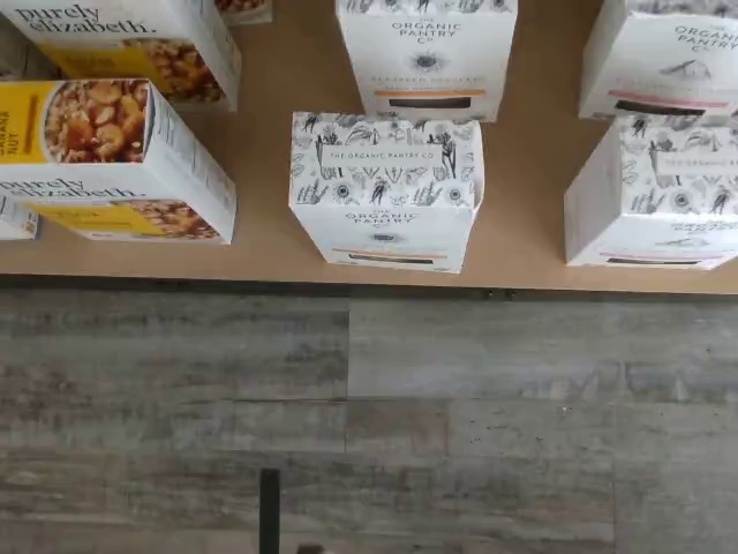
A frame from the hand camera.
- camera to pixel column 343, row 240 distance pls
- roughly 52.3 cm
- Need the farther of pixel column 709, row 416 and pixel column 158, row 50 from the camera.
- pixel column 709, row 416
- I want to know how far pixel column 212, row 492 is from the camera.
- roughly 66.2 cm
- Is pixel column 641, row 492 nearer than 160 cm to the camera or not?
- yes
